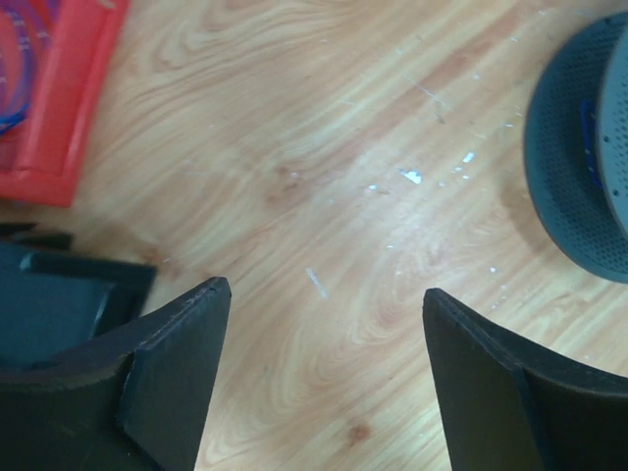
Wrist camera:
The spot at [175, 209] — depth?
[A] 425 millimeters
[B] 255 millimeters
B

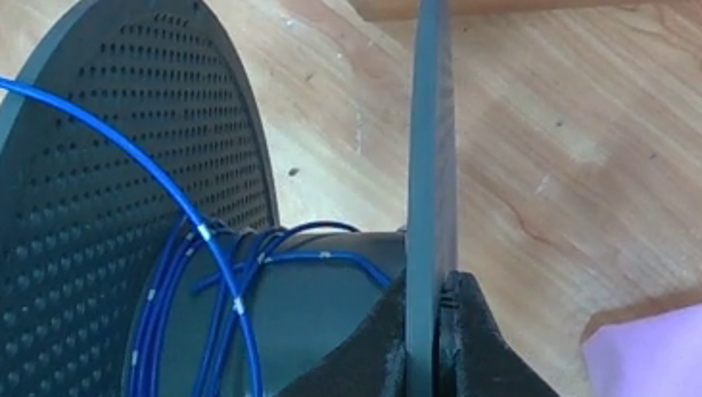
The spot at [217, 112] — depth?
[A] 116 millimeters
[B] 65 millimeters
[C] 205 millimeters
C

